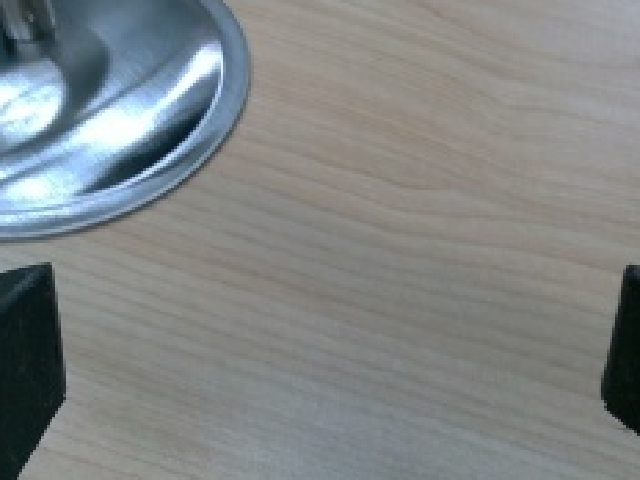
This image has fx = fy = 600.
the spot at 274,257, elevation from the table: 0.0 cm
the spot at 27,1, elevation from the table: 3.2 cm
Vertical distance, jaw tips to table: 5.5 cm
